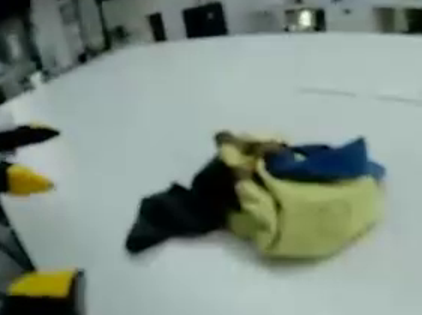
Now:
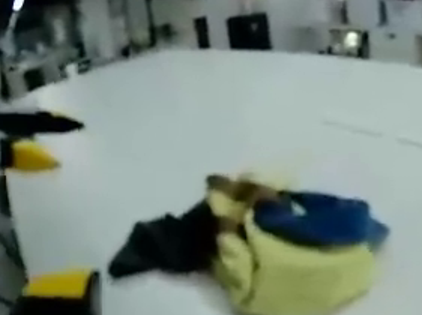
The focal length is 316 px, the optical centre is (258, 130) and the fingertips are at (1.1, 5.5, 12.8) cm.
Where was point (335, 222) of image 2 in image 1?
[339, 161]
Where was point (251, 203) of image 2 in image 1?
[259, 154]
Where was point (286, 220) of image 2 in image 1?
[295, 165]
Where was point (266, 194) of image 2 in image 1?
[270, 147]
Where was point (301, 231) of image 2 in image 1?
[310, 171]
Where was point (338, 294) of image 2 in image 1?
[352, 226]
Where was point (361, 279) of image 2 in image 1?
[369, 211]
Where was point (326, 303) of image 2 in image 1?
[343, 235]
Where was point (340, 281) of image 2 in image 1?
[352, 212]
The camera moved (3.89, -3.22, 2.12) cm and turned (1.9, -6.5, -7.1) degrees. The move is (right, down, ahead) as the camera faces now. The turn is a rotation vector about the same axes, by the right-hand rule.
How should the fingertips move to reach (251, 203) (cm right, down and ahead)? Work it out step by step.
Match in image 1: (259, 154)
Lens distortion: small
Without the rotation = (259, 154) rotated by (-1.9, 6.5, 7.1) degrees = (291, 167)
Disparity in x = 291 − 251 = 40 px
Pixels from centre = 291 − 258 = 33 px
Depth = (focal length × move right − pixels from centre × move ahead) / disparity = (316 × 3.89 − 33 × 2.12) / 40 = (1229.24 − 69.96) / 40 = 1159.28 / 40 = 29.0 cm
Right of the camera = (x − centre x) × depth / focal length = (251 − 258) × 29.0 / 316 = -0.6 cm
Down from the camera = (y − centre y) × depth / focal length = (203 − 130) × 29.0 / 316 = 6.7 cm
From the fingertips = (right, down, depth) − fingertips = (-0.6, 6.7, 29.0) − (1.1, 5.5, 12.8) = (-1.7, 1.2, 16.2) cm
Between the fingers? no
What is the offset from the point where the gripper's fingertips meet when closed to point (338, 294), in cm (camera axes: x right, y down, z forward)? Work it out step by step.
Match in image 1: (352, 226)
Lens distortion: too large to triangulate
Depth ≈ 24.1 cm
Right of the camera ≈ 6.9 cm
Down from the camera ≈ 14.2 cm
From the fingertips = (right, down, depth) − fingertips = (6.9, 14.2, 24.1) − (1.1, 5.5, 12.8) = (5.8, 8.7, 11.3) cm
Between the fingers? no
